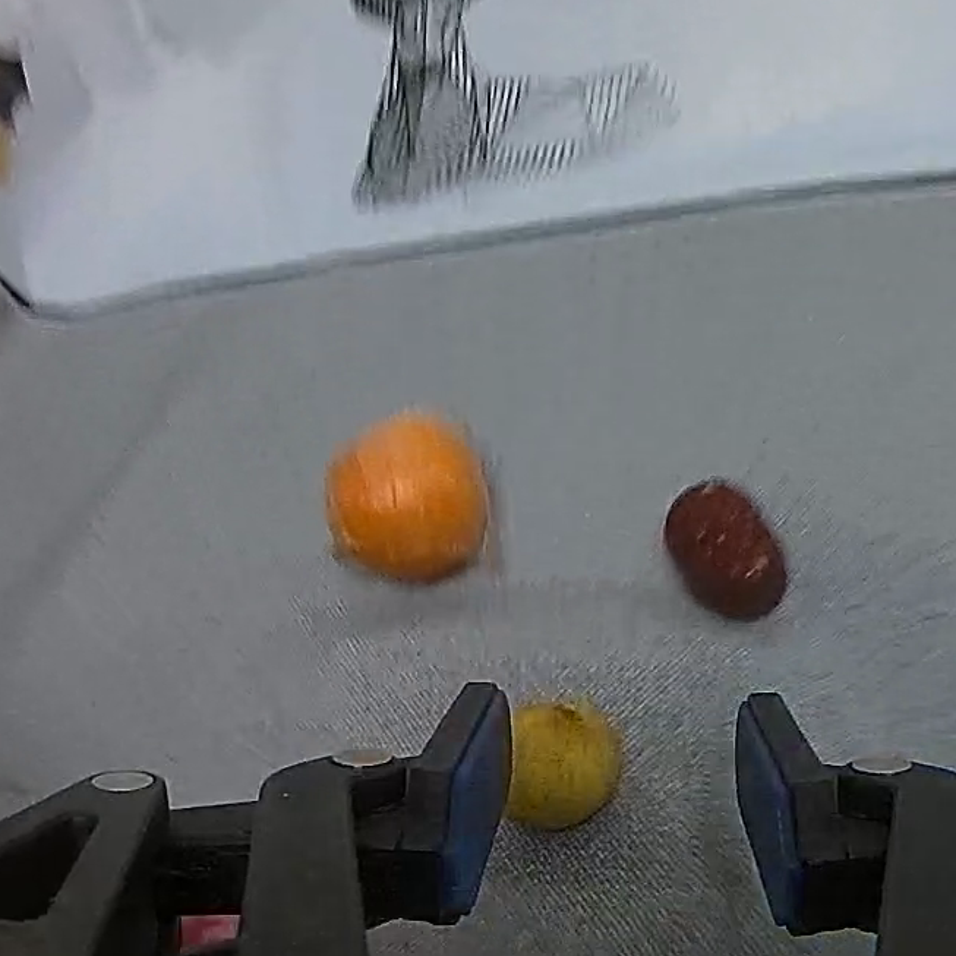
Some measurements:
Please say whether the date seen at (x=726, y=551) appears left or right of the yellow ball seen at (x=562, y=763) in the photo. right
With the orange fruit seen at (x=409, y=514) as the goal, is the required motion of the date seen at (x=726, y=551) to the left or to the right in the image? left
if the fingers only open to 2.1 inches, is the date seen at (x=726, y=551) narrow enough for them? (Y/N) Y
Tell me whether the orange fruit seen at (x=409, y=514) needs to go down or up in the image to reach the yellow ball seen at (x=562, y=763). down
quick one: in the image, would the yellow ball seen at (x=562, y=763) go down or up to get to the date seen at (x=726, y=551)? up
